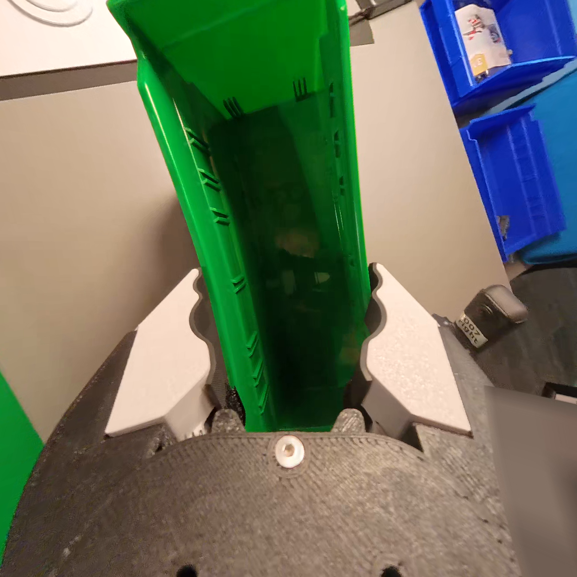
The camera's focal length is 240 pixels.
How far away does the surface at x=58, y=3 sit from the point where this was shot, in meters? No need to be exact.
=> 0.27 meters.
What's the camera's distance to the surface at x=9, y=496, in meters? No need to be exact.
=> 0.22 meters.
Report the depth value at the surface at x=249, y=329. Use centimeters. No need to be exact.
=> 17 centimeters.
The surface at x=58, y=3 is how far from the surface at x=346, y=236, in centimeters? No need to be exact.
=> 42 centimeters.
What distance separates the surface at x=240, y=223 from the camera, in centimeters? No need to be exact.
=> 19 centimeters.
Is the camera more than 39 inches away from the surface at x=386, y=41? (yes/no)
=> No.
